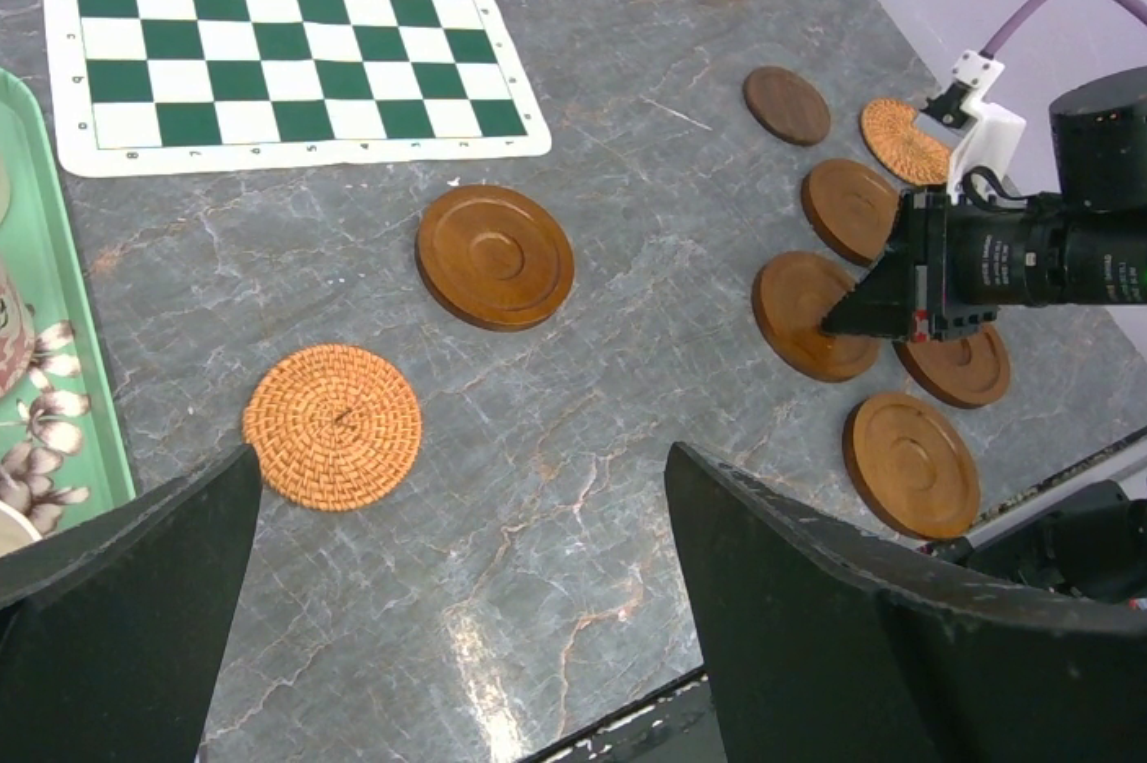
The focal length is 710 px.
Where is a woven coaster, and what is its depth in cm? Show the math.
Location: (332, 416)
Edge pixels: (297, 352), (371, 501)
Size in pixels = √((371 − 297)² + (501 − 352)²) = 166 px
Actual size ≈ 9.7 cm
Distance = focal length × actual size / size in pixels = 710 × 9.7 / 166 = 41.5 cm
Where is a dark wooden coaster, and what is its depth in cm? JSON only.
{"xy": [496, 258], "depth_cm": 47.6}
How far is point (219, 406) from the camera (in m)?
0.39
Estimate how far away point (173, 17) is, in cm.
48.7
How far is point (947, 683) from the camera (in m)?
0.06
